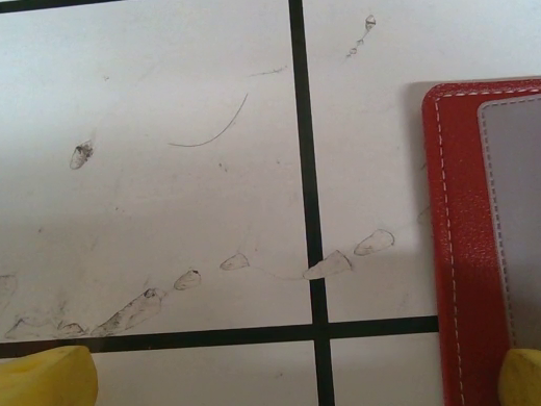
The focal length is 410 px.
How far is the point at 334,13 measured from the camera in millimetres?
117

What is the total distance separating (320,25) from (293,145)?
1.41 inches

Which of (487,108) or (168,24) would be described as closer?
(487,108)

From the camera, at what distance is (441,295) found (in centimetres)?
9.6

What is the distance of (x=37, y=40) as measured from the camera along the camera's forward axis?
0.414 ft

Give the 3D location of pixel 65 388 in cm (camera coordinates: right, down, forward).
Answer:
(-4.2, 3.8, 8.5)

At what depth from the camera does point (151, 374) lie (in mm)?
103

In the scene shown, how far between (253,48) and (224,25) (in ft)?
0.038

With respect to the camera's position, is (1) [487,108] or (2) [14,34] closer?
(1) [487,108]

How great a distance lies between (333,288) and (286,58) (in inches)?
2.53

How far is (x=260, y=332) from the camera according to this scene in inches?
4.02

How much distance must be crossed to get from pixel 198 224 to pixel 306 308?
0.117 ft

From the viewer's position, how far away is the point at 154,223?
11.1cm

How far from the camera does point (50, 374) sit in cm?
8.0

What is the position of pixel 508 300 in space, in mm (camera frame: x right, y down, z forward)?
(56, 23, 93)

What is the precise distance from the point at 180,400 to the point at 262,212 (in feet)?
0.168

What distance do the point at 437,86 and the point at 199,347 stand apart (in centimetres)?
9.1

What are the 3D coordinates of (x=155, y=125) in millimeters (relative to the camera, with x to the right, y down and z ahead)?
(-32, -21, 116)

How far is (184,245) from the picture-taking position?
109mm

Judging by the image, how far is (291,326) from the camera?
0.101 m
